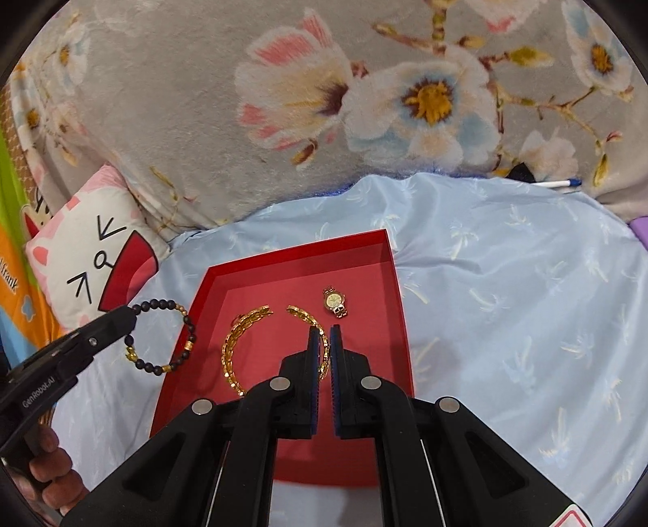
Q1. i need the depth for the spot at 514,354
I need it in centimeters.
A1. Approximately 17.0 cm

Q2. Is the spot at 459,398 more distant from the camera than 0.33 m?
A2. No

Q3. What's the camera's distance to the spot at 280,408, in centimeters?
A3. Approximately 7.1 cm

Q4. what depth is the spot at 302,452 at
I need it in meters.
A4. Approximately 0.175 m

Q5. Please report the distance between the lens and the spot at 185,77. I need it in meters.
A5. Approximately 0.229 m

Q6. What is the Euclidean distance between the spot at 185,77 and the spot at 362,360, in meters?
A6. Approximately 0.396 m

